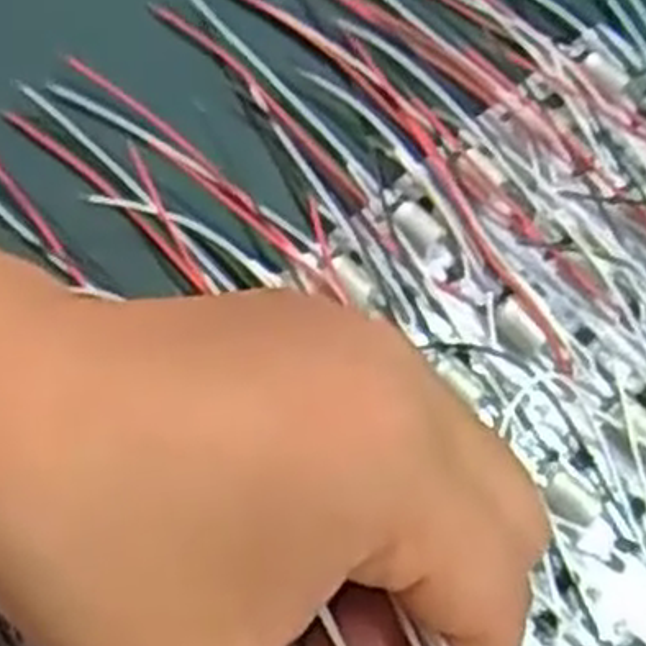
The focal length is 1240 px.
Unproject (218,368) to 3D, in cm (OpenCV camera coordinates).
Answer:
(-1.7, 0.7, 20.4)

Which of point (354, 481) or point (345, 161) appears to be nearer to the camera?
point (354, 481)

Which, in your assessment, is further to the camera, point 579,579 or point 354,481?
point 579,579

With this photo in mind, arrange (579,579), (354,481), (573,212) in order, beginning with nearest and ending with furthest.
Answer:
(354,481) → (579,579) → (573,212)

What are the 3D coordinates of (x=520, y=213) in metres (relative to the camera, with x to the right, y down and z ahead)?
(0.047, -0.026, 0.297)

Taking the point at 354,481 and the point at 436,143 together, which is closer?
the point at 354,481

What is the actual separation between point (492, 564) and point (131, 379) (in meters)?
0.068

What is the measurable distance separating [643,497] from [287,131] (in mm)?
121

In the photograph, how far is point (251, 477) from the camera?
18.9 centimetres

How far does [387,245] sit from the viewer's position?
0.300m

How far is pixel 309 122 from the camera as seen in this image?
30.9 centimetres

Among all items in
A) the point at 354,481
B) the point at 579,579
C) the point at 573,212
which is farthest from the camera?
the point at 573,212

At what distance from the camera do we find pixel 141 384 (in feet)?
0.656

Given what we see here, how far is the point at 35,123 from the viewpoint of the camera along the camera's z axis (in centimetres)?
30.9

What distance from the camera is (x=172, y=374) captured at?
0.202 m

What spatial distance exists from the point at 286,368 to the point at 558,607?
0.091 meters

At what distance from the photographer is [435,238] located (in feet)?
0.950

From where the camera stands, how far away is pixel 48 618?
201 millimetres

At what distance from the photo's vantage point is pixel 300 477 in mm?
189

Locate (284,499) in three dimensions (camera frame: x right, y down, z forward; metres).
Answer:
(-0.006, 0.027, 0.189)

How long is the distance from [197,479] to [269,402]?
0.058 ft

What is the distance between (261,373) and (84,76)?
0.450 feet
